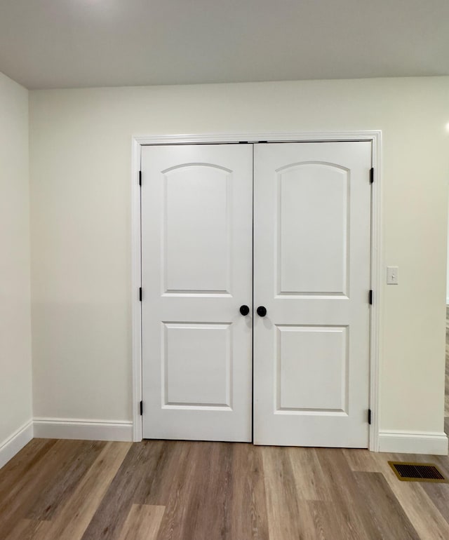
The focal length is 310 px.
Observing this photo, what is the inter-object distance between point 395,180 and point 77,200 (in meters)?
2.22

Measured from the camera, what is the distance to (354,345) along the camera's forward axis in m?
2.16

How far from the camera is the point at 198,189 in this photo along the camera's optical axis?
2189 mm

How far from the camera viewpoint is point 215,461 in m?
2.04

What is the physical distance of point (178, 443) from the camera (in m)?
2.23

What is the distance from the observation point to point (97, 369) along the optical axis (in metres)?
2.29

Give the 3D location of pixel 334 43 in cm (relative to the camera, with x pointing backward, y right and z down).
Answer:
(-172, 61, -125)

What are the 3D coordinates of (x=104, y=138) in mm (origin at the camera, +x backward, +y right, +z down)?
(-2221, -850, -935)

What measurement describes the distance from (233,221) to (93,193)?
1.02 metres

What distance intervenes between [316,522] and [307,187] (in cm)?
193

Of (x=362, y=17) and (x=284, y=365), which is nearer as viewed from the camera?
(x=362, y=17)

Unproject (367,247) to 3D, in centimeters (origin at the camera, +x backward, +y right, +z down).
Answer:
(-212, 98, -15)

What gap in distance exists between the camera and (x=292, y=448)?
219 centimetres

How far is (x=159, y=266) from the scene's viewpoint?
87.7 inches

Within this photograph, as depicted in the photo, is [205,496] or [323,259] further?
[323,259]

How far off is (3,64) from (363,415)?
327cm

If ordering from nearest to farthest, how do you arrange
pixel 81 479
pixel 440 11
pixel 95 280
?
pixel 440 11, pixel 81 479, pixel 95 280

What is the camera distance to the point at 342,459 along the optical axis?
2.07m

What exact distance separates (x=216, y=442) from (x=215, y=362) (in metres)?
0.58

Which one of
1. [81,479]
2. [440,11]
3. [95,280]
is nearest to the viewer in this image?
[440,11]

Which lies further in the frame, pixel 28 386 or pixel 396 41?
pixel 28 386

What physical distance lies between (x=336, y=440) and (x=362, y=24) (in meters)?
2.50

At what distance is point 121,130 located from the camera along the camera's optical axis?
2.21 m
